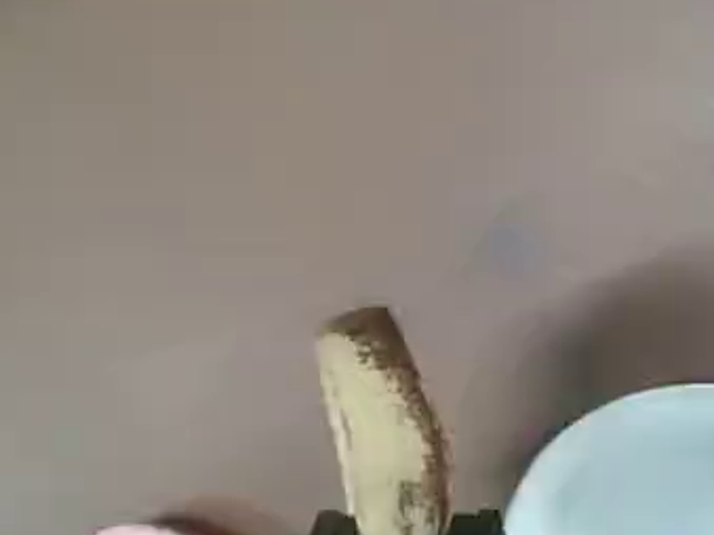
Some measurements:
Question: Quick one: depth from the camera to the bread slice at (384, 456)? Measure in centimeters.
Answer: 12.7 cm

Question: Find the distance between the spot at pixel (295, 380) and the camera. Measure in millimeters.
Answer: 417 mm

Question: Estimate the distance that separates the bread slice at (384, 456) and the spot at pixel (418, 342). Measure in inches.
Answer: 9.7 in

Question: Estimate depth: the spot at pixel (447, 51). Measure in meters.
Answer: 0.344 m

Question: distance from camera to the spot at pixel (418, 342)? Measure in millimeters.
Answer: 372 mm

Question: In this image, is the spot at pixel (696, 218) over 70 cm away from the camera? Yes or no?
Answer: no

